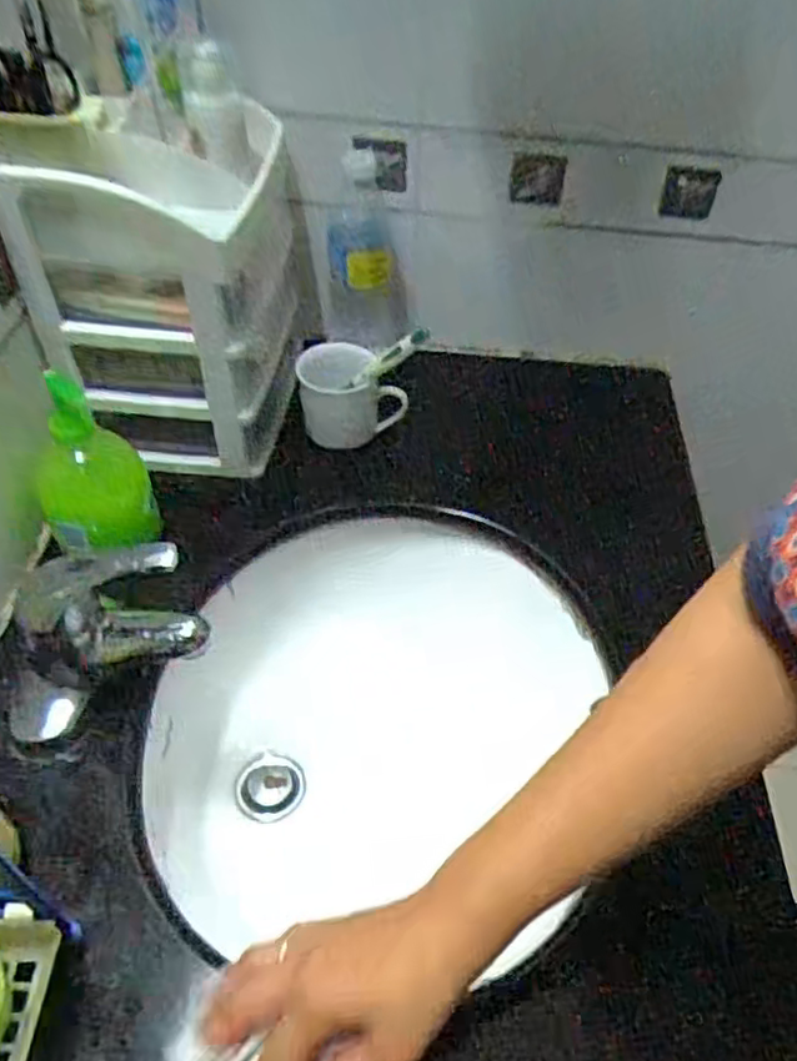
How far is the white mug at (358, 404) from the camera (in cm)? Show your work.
Edges: (299, 397), (408, 398)
Physical size ~ 10.8 cm
Size in pixels = sqrt((408 - 299)**2 + (398 - 397)**2) = 109 px
Focal length ~ 790 px
Distance = focal length * physical size / size in pixels = 790 * 10.8 / 109 = 78.3 cm
